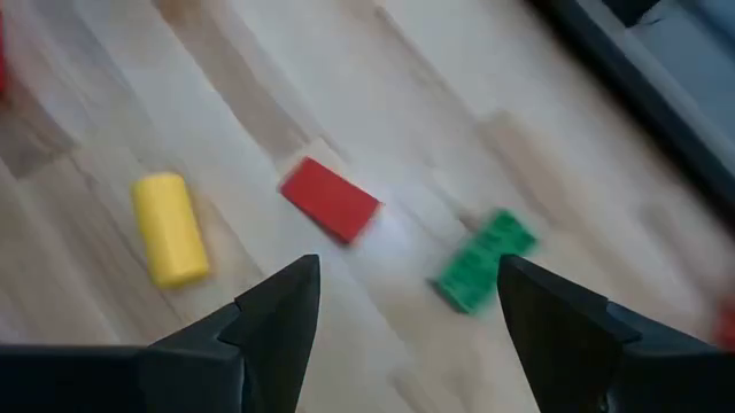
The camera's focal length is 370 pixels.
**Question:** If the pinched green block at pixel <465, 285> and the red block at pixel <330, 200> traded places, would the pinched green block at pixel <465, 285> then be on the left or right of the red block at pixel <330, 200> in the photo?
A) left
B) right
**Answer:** A

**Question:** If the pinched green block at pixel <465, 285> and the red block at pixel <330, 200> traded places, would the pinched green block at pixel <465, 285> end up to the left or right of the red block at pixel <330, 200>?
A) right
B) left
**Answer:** B

